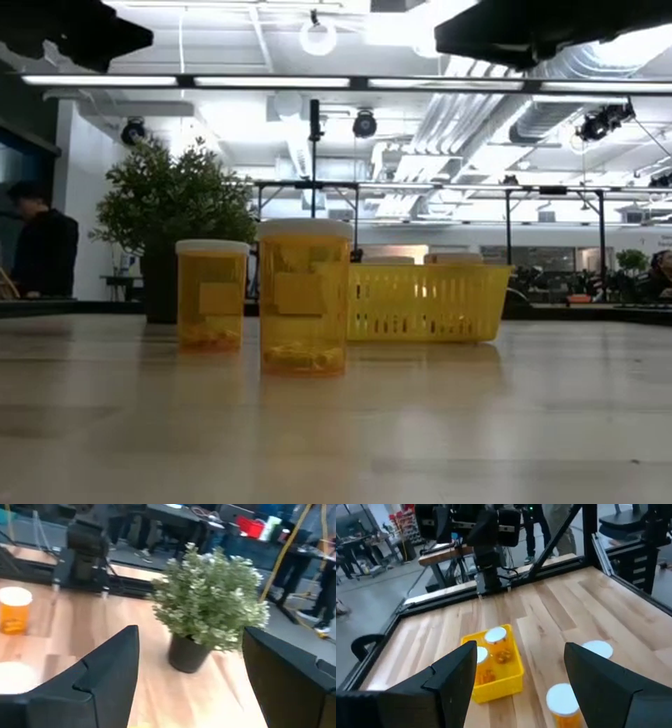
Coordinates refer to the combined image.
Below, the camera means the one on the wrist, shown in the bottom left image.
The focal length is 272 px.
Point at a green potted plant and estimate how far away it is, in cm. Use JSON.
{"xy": [210, 606], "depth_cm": 39.8}
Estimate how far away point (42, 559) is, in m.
0.68
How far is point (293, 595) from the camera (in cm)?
337.2
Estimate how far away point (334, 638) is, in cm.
296.7
